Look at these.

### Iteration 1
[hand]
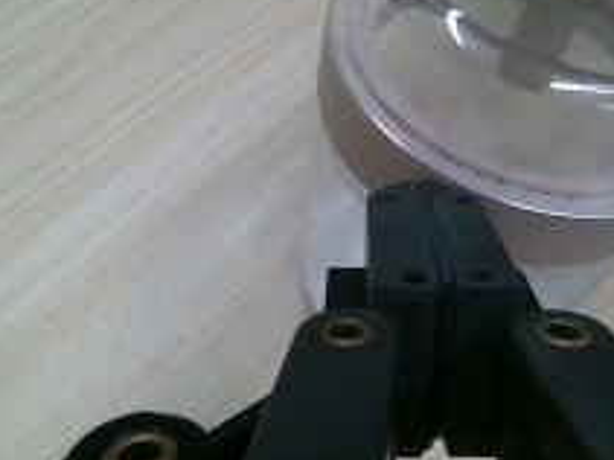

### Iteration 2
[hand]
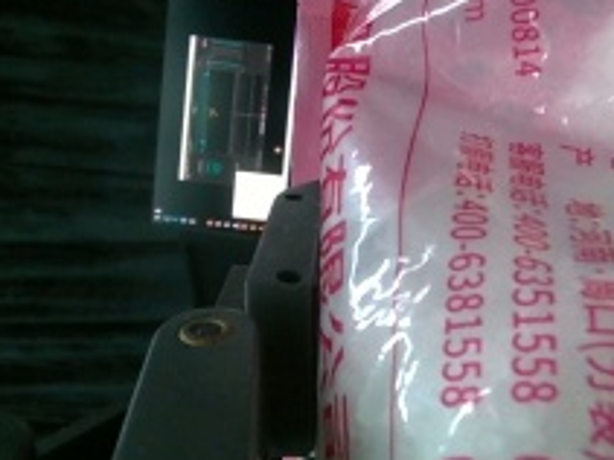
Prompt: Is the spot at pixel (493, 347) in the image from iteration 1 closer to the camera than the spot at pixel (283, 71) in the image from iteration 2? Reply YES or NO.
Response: YES

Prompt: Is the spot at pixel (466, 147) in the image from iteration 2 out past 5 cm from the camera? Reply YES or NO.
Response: YES

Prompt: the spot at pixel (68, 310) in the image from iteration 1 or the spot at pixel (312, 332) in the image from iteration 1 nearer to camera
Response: the spot at pixel (312, 332) in the image from iteration 1

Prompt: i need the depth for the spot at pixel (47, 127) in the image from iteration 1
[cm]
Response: 21.9 cm

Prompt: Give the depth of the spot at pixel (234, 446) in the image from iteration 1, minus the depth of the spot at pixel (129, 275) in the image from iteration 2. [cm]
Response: -213.2 cm

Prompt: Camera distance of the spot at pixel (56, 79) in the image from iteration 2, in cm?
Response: 211.8 cm

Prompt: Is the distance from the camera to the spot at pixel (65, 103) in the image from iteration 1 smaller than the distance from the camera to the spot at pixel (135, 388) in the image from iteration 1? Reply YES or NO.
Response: NO

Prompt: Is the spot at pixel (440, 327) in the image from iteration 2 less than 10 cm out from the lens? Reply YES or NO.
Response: YES

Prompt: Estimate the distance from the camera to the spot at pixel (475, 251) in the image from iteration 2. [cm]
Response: 8.0 cm

